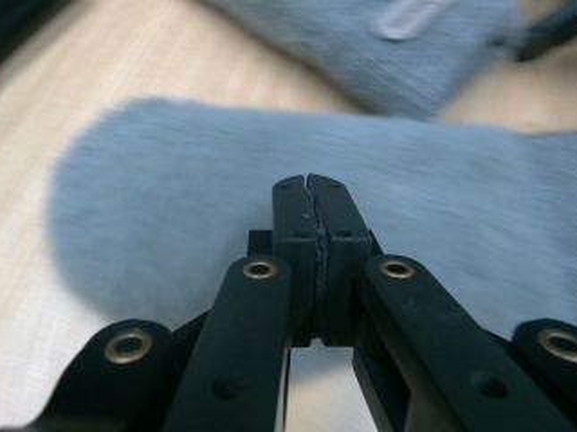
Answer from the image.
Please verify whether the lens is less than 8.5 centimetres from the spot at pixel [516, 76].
No

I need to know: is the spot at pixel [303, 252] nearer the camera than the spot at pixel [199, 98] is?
Yes

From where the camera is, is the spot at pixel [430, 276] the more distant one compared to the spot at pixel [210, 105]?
No

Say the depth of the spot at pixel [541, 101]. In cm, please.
19.2

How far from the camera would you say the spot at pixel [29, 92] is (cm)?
17.2

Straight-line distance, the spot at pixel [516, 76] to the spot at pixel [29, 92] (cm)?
23.3

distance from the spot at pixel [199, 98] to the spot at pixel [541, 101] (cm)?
16.5

